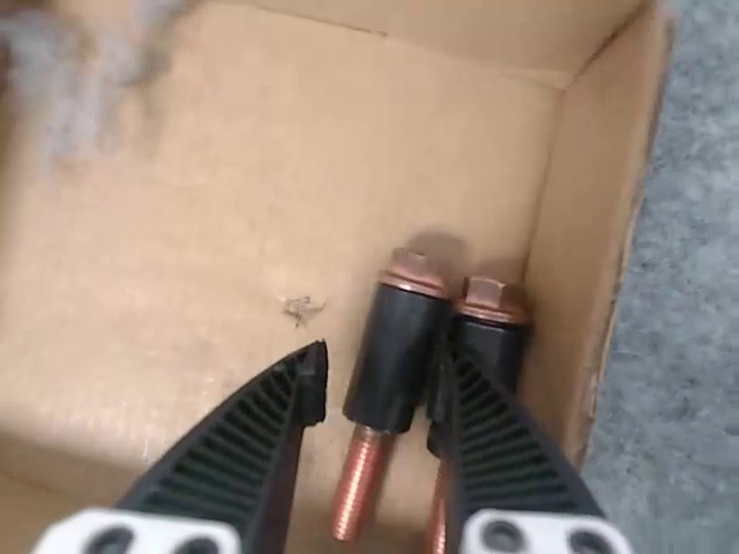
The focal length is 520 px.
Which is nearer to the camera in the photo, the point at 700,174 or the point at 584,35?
the point at 584,35

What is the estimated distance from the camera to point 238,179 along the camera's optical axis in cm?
14.8

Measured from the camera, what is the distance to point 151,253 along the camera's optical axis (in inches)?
5.79

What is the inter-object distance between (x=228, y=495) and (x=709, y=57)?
17.0 cm

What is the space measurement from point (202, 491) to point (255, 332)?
0.068 m

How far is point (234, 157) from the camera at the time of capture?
14.8 cm

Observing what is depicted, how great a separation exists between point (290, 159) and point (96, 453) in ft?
0.321

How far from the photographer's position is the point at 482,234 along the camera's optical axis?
5.82 inches

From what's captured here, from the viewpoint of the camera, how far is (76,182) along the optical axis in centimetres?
14.7

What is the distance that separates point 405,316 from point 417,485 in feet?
0.162

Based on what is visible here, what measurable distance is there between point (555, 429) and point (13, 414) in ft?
0.473

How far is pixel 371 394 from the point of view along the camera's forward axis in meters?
0.127

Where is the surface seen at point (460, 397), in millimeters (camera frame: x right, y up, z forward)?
(16, -24, 105)

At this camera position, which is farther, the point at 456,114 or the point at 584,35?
the point at 456,114

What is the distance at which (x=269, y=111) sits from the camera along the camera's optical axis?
14.8cm

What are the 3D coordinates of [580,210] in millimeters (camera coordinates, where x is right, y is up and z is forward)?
(46, 16, 122)

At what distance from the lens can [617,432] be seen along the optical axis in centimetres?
14.7

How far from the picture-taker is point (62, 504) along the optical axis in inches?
5.40

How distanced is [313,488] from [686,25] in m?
0.171

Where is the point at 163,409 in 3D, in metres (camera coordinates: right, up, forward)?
(-0.061, -0.037, 0.146)
